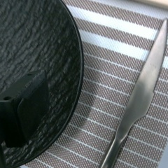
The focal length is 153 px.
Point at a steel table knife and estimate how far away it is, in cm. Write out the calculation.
Position in the image: (143, 91)
Edges: (132, 93), (151, 101)
Size in pixels = √((151 - 132)² + (101 - 93)²) = 21 px
True size ≈ 2.0 cm
Distance from the camera = focal length · true size / size in pixels = 153 · 2.0 / 21 = 14.6 cm
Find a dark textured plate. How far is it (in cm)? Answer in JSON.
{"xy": [2, 52], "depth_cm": 17.6}
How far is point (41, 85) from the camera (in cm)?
9.3
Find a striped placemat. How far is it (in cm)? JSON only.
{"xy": [107, 59], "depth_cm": 16.0}
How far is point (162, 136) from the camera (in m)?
0.147
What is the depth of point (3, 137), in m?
0.068
